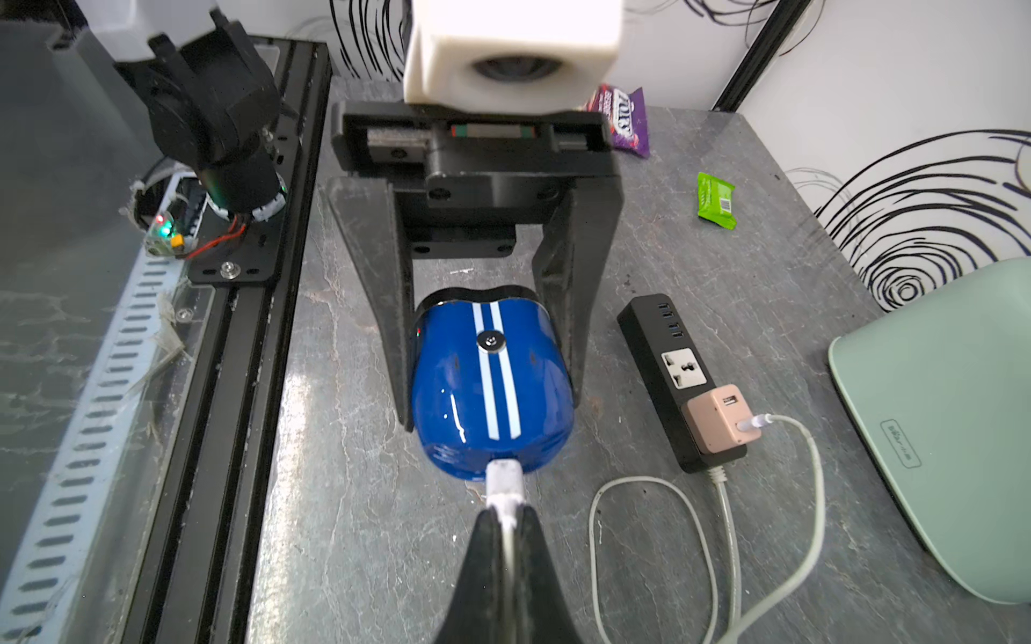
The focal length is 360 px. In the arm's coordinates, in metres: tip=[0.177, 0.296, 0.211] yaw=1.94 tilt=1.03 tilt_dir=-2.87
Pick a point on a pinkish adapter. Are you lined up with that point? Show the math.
Pinkish adapter: at (716, 419)
Where the gripper would land if lowered vertically: (461, 549)
Gap right in the picture ~ 0.186 m
Gap up in the picture ~ 0.080 m
Picture right, in the arm's axes = (cos(yaw), sin(yaw)) = (cos(1.94), sin(1.94)) = (-0.361, 0.933)
Picture up, in the arm's axes = (-sin(yaw), cos(yaw)) = (-0.933, -0.361)
Move = gap right * picture right + gap up * picture up = 0.186 * (-0.361, 0.933) + 0.080 * (-0.933, -0.361) = (-0.142, 0.145) m
Target = tip + move = (0.177, 0.296) + (-0.142, 0.145) = (0.035, 0.441) m
Length of the move = sqrt((-0.142)**2 + 0.145**2) = 0.203 m
Lined up (within 0.02 m)? 0.203 >= 0.02, so no
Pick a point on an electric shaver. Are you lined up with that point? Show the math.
Electric shaver: at (491, 384)
Where the gripper would land if lowered vertically: (461, 549)
Gap right in the picture ~ -0.005 m (as if seen from straight overhead; perspective puts the point's pixel right of the landing spot)
Gap up in the picture ~ 0.036 m
Picture right, in the arm's axes = (cos(yaw), sin(yaw)) = (cos(1.94), sin(1.94)) = (-0.361, 0.933)
Picture up, in the arm's axes = (-sin(yaw), cos(yaw)) = (-0.933, -0.361)
Move = gap right * picture right + gap up * picture up = -0.005 * (-0.361, 0.933) + 0.036 * (-0.933, -0.361) = (-0.032, -0.018) m
Target = tip + move = (0.177, 0.296) + (-0.032, -0.018) = (0.145, 0.278) m
Length of the move = sqrt((-0.032)**2 + (-0.018)**2) = 0.037 m
Lined up (within 0.02 m)? 0.037 >= 0.02, so no
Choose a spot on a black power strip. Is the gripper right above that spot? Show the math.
Black power strip: at (669, 363)
Where the gripper would land if lowered vertically: (461, 549)
Gap right in the picture ~ 0.184 m
Gap up in the picture ~ 0.143 m
Picture right, in the arm's axes = (cos(yaw), sin(yaw)) = (cos(1.94), sin(1.94)) = (-0.361, 0.933)
Picture up, in the arm's axes = (-sin(yaw), cos(yaw)) = (-0.933, -0.361)
Move = gap right * picture right + gap up * picture up = 0.184 * (-0.361, 0.933) + 0.143 * (-0.933, -0.361) = (-0.200, 0.120) m
Target = tip + move = (0.177, 0.296) + (-0.200, 0.120) = (-0.023, 0.416) m
Length of the move = sqrt((-0.200)**2 + 0.120**2) = 0.233 m
Lined up (within 0.02 m)? 0.233 >= 0.02, so no
